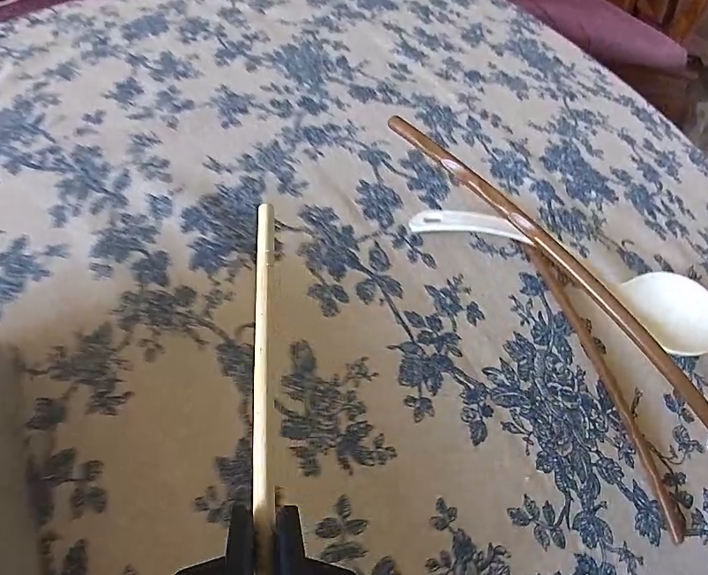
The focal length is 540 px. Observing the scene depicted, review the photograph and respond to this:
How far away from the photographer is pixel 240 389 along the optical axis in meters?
0.20

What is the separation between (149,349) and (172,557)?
3.46 inches

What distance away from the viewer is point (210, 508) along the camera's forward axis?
0.17 metres

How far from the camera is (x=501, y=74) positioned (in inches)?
16.81

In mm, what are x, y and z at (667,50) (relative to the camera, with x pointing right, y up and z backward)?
(679, 531, -943)

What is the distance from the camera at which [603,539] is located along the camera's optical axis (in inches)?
7.12

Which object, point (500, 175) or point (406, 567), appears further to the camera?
point (500, 175)

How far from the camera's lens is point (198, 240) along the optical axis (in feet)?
0.84

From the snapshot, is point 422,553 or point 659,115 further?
point 659,115

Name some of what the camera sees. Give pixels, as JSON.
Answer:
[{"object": "pale wooden chopstick", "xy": [264, 352]}]

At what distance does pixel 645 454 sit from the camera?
204mm

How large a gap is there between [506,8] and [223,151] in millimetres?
454

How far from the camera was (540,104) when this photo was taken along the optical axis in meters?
0.40

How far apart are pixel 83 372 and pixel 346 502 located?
119 mm

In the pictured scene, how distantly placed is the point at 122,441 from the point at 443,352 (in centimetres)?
13.6

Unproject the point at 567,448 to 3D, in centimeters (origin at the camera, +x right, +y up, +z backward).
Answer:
(9.0, -6.2, -20.6)

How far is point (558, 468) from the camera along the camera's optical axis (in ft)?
0.65

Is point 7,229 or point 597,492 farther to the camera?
point 7,229
